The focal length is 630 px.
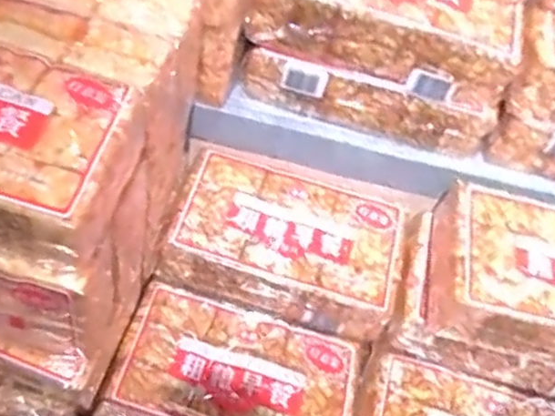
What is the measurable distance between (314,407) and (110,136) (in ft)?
1.101

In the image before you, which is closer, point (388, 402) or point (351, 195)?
point (388, 402)

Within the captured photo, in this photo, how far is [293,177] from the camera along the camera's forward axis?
27.10 inches

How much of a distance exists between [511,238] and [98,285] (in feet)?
1.248

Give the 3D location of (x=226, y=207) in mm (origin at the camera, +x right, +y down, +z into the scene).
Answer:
(-54, -1, 647)

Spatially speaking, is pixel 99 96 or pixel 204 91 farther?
pixel 204 91

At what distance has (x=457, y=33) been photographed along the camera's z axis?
578mm

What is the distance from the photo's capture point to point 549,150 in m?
0.636

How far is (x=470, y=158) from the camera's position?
2.177ft

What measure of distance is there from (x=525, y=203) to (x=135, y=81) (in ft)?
1.294

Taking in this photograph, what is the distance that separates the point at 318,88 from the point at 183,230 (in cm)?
19.0

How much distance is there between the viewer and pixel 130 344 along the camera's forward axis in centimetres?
60.3

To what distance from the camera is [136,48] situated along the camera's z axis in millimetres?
485

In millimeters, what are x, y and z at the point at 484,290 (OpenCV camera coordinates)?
(174, 72, 577)

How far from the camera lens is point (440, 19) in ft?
1.927

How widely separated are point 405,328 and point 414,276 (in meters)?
0.052

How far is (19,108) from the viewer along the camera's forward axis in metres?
0.408

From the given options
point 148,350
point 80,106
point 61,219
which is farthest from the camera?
point 148,350

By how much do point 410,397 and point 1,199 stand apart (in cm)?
44.0

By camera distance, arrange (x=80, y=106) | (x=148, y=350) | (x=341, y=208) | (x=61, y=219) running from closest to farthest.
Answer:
1. (x=61, y=219)
2. (x=80, y=106)
3. (x=148, y=350)
4. (x=341, y=208)

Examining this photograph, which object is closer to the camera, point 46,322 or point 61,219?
point 61,219

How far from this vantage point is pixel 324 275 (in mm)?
628

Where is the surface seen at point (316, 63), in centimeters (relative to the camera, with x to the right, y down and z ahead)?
(3.4, -13.8, 62.3)
